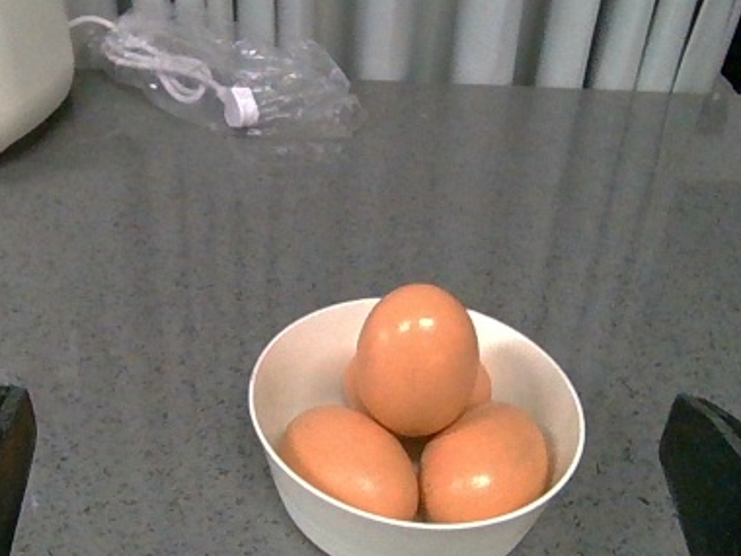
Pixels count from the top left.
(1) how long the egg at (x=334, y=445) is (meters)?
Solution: 0.050
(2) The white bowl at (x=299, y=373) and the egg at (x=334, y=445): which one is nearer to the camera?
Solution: egg
